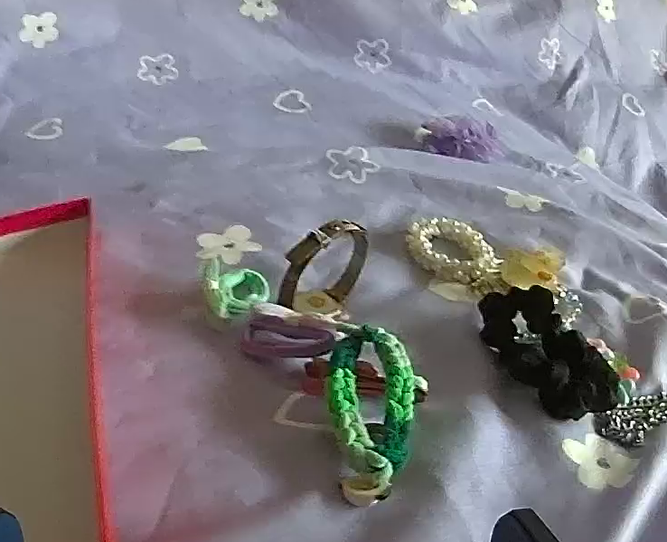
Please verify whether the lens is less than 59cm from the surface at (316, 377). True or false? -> true
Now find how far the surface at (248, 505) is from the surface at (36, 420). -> 11.0cm
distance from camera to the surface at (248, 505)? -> 19.6cm
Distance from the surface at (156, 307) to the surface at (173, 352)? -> 4.3cm
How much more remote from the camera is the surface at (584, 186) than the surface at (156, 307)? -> 19.7cm
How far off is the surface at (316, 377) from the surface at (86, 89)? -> 42.4cm
